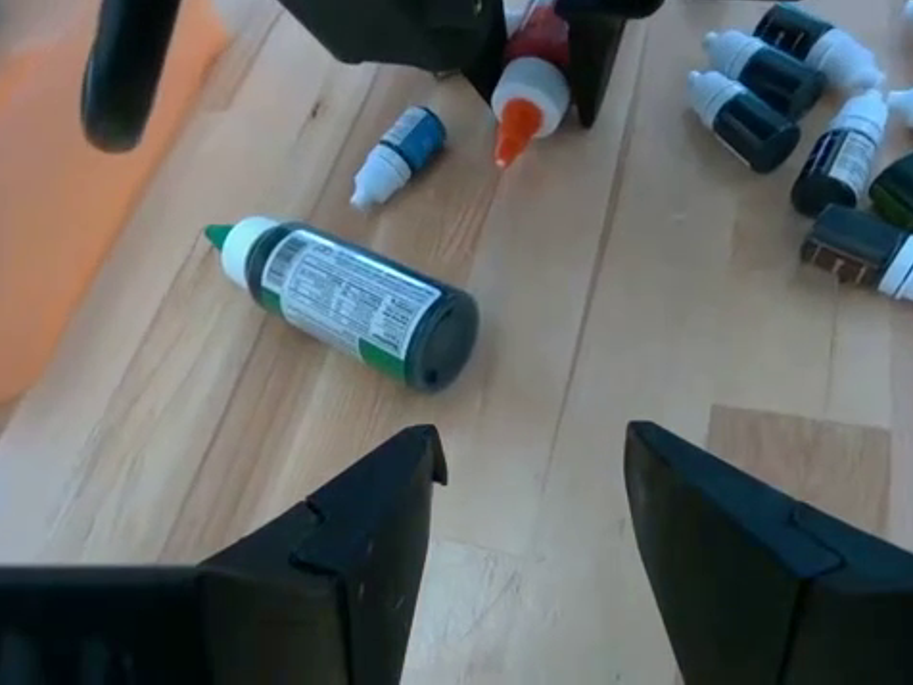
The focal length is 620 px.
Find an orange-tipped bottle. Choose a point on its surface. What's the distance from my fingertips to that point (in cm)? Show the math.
Where the fingertips would meet: at (533, 454), depth: about 11.0 cm
Orange-tipped bottle: at (534, 89), depth: about 22.3 cm
Ahead = object depth - fingertip depth = 22.3 - 11.0 = 11.3 cm
Right of the fingertips: about 1.1 cm
Down from the fingertips: about -11.1 cm
Total distance = sqrt(ahead^2 + right^2 + down^2) = sqrt(11.3^2 + 1.1^2 + (-11.1)^2) = 15.9 cm
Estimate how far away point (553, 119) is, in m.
0.229
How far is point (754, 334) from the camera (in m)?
0.189
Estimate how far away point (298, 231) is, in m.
0.212
